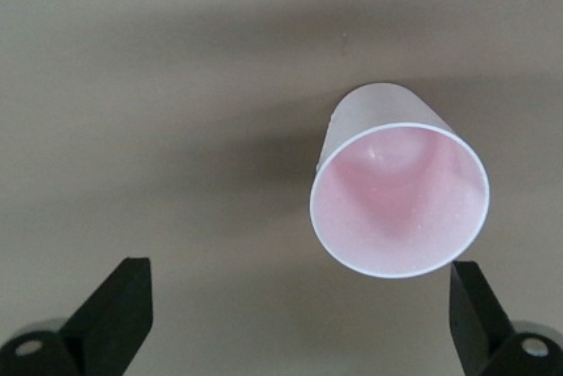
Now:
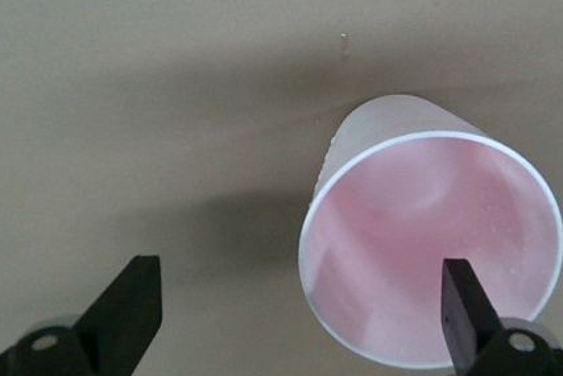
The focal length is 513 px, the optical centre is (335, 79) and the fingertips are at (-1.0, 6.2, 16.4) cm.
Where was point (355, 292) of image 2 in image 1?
[346, 226]
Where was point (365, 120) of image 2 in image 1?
[361, 105]
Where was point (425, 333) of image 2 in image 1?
[393, 254]
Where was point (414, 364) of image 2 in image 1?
[385, 274]
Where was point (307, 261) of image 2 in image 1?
[315, 207]
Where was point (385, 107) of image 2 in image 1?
[377, 96]
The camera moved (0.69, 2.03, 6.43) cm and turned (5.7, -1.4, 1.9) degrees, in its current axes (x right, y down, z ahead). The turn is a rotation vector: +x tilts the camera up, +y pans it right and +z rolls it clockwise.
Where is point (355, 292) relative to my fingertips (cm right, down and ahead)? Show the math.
Same point in image 1: (346, 226)
Lens distortion: small, but there's too little parallax to triangulate reliably
Estimated depth ≈ 16.7 cm
Right of the camera = (x - centre x) · depth / focal length = (355 - 335) · 16.7 / 513 = 0.7 cm
Down from the camera = (y - centre y) · depth / focal length = (292 - 79) · 16.7 / 513 = 6.9 cm
Offset = (right, down, depth) - fingertips = (0.7, 6.9, 16.7) - (-1.0, 6.2, 16.4) = (1.7, 0.7, 0.3) cm
Between the fingers? yes
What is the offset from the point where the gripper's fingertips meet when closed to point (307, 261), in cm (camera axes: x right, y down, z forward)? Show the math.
Same point in image 1: (315, 207)
Lens distortion: small
Corrected for the turn = (315, 207) rotated by (-5.7, 1.4, -1.9) degrees = (332, 263)
Parallax in x = 332 - 307 = 25 px
Pixels from centre = 332 - 335 = -3 px
Depth = (focal length · move right - pixels from centre · move ahead) / parallax = (513 · 0.69 - (-3) · 6.43) / 25 = (353.97 - (-19.29)) / 25 = 373.26 / 25 = 14.9 cm
Right of the camera = (x - centre x) · depth / focal length = (307 - 335) · 14.9 / 513 = -0.8 cm
Down from the camera = (y - centre y) · depth / focal length = (261 - 79) · 14.9 / 513 = 5.3 cm
Offset = (right, down, depth) - fingertips = (-0.8, 5.3, 14.9) - (-1.0, 6.2, 16.4) = (0.2, -0.9, -1.5) cm
Between the fingers? maybe
